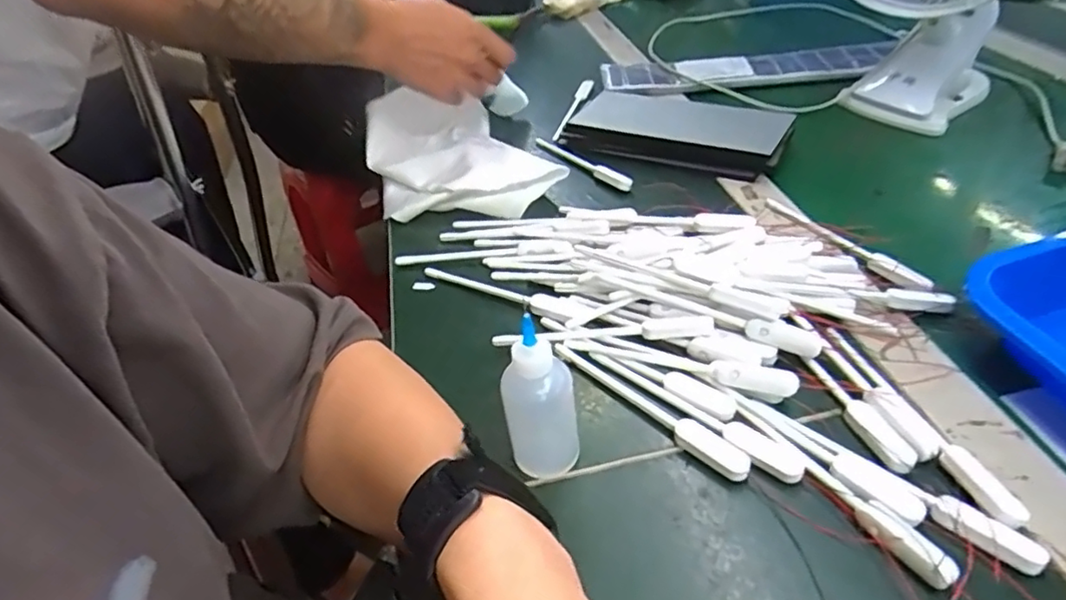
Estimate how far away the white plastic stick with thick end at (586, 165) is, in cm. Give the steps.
Edges: (535, 139), (631, 187)
Physical span ≈ 10.5 cm
Span in pixels = √((631 − 535)² + (187 − 139)²) = 107 px
Focal length ≈ 620 px
Distance = focal length × physical span ÷ span in pixels = 620 × 10.5 ÷ 107 = 60.8 cm
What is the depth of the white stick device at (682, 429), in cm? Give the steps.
Edges: (555, 345), (748, 474)
Physical span ≈ 14.0 cm
Span in pixels = √((748 − 555)² + (474 − 345)²) = 232 px
Distance = focal length × physical span ÷ span in pixels = 620 × 14.0 ÷ 232 = 37.4 cm
